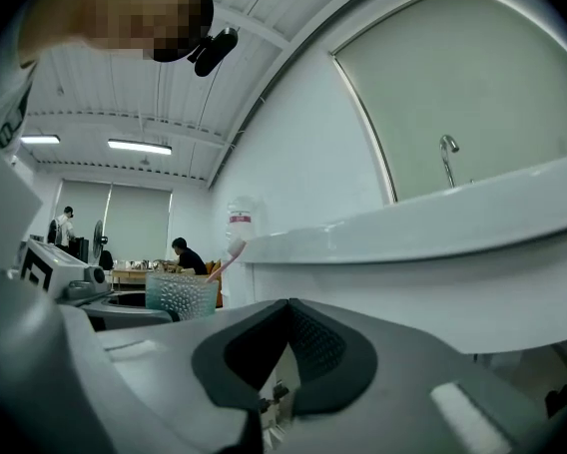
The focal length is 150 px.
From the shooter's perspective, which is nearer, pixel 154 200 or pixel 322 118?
pixel 322 118

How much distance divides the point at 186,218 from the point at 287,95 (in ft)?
11.881

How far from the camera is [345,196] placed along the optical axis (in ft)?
2.232

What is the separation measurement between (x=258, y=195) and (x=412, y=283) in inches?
57.73

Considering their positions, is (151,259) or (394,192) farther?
(151,259)

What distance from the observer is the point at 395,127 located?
596 mm

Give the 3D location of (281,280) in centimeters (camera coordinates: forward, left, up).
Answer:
(26.3, 0.5, -9.7)

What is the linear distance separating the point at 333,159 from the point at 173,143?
313.8 cm

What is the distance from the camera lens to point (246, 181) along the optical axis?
1.809 m

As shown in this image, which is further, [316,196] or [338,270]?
[316,196]

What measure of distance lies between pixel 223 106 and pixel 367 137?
7.178ft

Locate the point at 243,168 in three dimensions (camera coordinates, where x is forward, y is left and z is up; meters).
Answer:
(1.963, 0.558, 0.806)

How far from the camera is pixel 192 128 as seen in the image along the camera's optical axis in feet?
6.809

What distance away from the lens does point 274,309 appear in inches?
3.67

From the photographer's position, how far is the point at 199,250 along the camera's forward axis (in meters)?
3.541

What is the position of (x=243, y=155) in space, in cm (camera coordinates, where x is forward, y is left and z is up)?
(202.8, 59.0, 103.5)

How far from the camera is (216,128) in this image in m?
2.184

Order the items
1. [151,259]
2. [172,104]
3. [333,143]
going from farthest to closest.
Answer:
[151,259], [172,104], [333,143]

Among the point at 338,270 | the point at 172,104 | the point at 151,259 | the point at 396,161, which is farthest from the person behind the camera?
the point at 151,259

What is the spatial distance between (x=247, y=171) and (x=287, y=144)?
2.825 ft

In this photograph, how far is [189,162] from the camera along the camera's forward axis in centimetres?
301.5

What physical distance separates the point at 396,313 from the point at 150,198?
4.827 metres

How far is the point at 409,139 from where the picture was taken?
0.545 m
